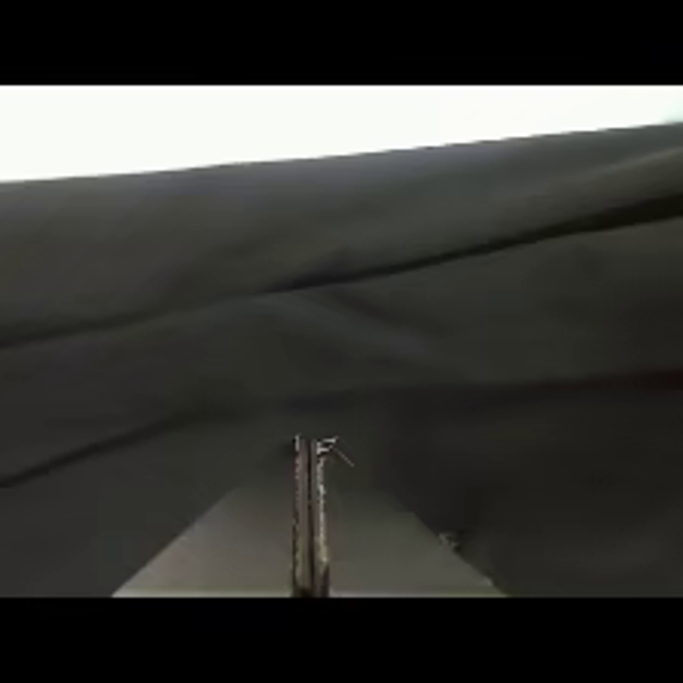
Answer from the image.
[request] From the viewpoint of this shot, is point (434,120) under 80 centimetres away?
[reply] Yes.
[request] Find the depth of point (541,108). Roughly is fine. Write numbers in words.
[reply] Thirty-six centimetres.
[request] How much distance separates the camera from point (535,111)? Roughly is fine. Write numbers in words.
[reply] Thirty-six centimetres.
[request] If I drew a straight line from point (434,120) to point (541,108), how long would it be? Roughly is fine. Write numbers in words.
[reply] Seven centimetres.
